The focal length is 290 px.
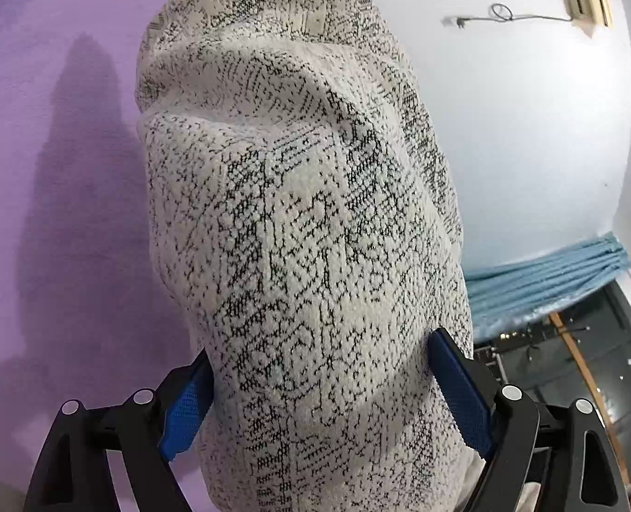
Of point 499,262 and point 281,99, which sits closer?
point 281,99

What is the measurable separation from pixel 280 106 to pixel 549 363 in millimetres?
2318

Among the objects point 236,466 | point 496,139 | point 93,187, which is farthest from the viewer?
point 496,139

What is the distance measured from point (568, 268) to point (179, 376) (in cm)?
247.9

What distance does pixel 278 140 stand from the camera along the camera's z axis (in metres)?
0.09

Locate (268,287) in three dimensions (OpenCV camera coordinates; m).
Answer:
(-0.014, 0.009, 0.084)

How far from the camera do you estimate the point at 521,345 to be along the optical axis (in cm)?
157.2

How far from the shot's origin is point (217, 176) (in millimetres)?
85

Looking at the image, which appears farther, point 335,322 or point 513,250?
point 513,250

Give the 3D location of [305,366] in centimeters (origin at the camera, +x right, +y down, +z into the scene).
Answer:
(-0.3, 3.4, 8.3)

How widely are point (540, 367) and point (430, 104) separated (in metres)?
1.89

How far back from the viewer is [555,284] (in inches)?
60.80

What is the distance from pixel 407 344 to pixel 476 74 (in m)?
1.50

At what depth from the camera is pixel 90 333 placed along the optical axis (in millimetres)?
170

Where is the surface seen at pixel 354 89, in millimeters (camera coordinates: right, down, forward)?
(15, -69, 102)

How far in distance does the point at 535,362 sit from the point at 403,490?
218.2cm

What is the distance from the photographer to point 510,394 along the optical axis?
6.2cm

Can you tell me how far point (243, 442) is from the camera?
0.08 m

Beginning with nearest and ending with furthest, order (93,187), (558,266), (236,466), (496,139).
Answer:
(236,466) → (93,187) → (496,139) → (558,266)

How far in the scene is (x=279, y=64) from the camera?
9.2 centimetres

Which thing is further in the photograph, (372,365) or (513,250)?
(513,250)

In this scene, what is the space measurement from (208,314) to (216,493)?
85 millimetres

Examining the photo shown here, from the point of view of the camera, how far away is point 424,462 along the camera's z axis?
0.10m
